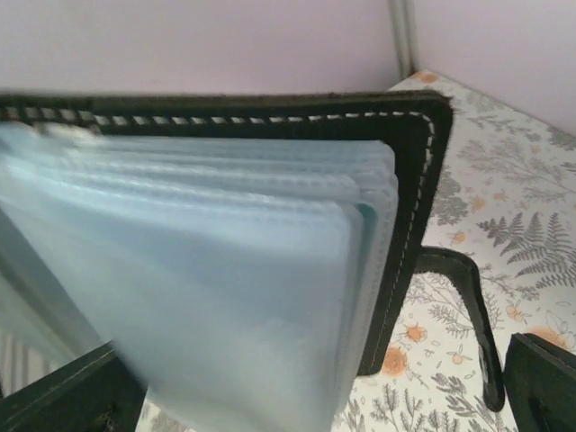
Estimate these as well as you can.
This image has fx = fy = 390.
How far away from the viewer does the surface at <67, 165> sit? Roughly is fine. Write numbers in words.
sixty-six millimetres

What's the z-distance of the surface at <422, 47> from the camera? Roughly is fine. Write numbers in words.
six hundred seventy-four millimetres

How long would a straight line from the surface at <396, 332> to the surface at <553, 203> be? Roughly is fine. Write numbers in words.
two hundred forty-eight millimetres

